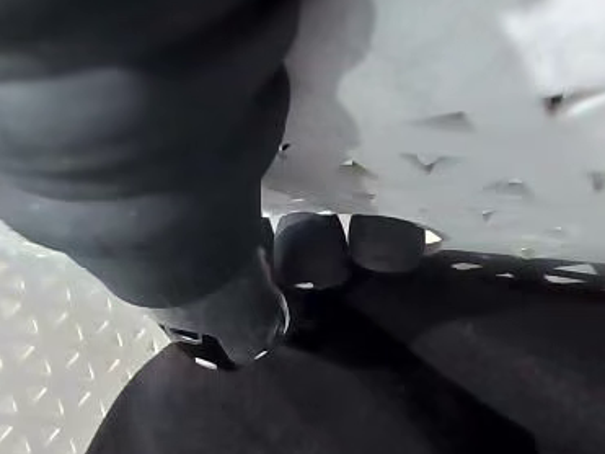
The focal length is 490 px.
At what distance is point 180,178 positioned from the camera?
6.0cm

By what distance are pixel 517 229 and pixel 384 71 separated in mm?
55

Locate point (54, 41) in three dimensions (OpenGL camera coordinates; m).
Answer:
(-0.022, 0.016, -0.044)

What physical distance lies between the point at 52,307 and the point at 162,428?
0.244 ft

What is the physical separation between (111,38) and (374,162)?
5.0cm

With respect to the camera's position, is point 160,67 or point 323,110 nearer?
point 160,67

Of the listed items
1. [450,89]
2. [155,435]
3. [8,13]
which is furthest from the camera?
[155,435]

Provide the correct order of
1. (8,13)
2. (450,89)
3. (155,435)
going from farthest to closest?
(155,435) → (450,89) → (8,13)

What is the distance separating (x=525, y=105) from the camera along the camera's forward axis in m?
0.06

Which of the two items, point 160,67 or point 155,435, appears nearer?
point 160,67

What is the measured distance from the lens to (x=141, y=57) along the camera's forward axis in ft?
0.15

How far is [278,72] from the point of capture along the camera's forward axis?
0.06 meters

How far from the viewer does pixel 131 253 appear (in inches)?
2.58

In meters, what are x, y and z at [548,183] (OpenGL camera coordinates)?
(0.042, 0.007, -0.081)

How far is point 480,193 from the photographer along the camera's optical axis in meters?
0.09

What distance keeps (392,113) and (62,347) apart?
0.16m

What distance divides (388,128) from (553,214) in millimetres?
39

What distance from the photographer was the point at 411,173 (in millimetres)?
86

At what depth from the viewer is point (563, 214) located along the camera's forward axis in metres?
0.09

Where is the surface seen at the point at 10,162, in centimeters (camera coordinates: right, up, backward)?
(-3.2, 0.7, -5.5)

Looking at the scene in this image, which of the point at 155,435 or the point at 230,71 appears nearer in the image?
the point at 230,71

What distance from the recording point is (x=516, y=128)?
0.228 ft

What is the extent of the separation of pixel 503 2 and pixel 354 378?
9.6 centimetres
